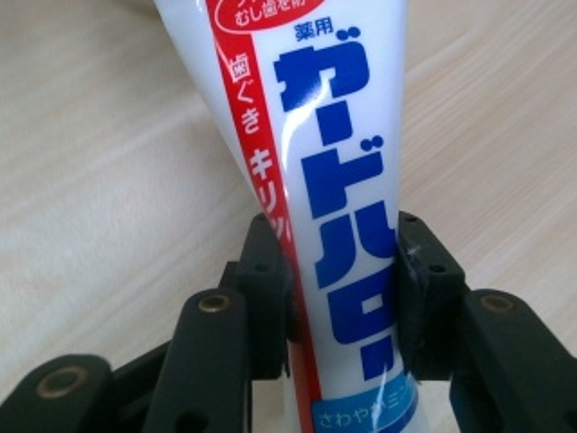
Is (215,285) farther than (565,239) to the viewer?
No

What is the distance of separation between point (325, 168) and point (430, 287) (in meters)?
0.032

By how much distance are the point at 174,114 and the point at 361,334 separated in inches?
4.04

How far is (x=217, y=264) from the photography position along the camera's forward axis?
5.67 inches

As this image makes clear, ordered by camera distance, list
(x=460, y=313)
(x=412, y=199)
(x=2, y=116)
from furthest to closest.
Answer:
(x=412, y=199)
(x=2, y=116)
(x=460, y=313)

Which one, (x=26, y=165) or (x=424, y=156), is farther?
(x=424, y=156)

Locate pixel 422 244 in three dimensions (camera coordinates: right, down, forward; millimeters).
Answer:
(30, 6, 86)

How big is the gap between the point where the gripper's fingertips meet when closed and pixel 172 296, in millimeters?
64

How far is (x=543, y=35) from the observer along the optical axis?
17.7 centimetres

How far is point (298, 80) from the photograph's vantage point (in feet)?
0.255

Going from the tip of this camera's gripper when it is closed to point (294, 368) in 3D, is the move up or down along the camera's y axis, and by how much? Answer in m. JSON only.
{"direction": "down", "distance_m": 0.028}

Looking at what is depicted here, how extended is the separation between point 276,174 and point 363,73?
2.7 centimetres

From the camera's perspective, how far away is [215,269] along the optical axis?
5.67 inches

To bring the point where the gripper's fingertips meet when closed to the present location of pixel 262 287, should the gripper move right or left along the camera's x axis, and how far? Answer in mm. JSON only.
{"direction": "left", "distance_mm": 17}

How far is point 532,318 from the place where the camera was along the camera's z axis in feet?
0.218

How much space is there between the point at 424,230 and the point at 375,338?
28mm

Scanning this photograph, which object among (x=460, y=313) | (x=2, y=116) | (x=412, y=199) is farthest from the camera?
(x=412, y=199)

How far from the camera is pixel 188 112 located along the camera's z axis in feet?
0.474

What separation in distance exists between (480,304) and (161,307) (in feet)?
0.352

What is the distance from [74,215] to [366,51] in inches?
4.37

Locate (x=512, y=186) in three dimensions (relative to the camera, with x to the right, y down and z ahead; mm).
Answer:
(99, -13, 170)

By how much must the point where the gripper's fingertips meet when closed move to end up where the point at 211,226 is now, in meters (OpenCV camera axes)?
(-0.040, -0.004, 0.031)

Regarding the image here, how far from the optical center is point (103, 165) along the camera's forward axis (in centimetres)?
13.8

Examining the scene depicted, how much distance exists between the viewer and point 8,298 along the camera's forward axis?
13.1 centimetres

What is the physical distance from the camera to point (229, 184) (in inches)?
5.75

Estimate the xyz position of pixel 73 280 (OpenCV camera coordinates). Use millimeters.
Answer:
(-73, 22, 135)

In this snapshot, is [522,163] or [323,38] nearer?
[323,38]
